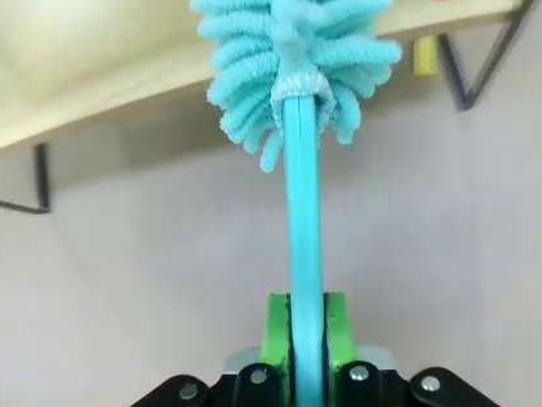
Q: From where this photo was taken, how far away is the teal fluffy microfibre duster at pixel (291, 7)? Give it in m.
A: Roughly 0.135 metres from the viewpoint.
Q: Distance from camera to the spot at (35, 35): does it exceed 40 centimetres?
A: no
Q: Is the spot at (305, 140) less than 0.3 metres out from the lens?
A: yes
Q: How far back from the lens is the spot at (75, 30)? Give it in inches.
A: Maybe 10.0 inches.
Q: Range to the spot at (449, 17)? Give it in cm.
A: Maybe 21.3 centimetres.
